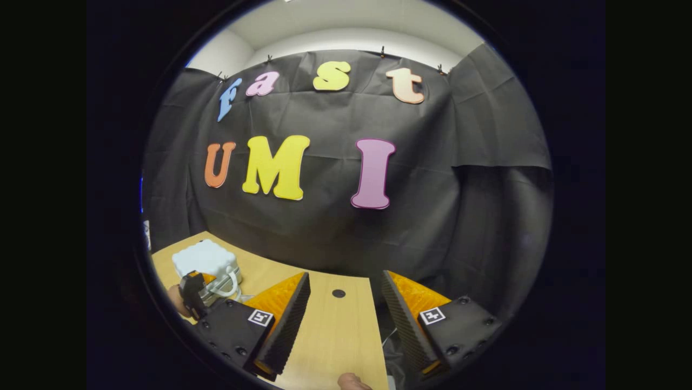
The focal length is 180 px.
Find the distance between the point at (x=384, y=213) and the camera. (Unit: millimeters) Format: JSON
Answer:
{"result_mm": 707}
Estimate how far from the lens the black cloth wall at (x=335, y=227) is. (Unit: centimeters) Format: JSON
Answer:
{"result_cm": 70.5}
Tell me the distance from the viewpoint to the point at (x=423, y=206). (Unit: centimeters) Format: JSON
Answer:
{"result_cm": 72.0}
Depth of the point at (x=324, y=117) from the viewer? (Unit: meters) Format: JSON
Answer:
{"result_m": 0.698}
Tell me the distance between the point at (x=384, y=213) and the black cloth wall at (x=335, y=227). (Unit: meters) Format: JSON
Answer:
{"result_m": 0.220}
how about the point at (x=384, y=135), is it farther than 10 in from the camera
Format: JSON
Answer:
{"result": true}
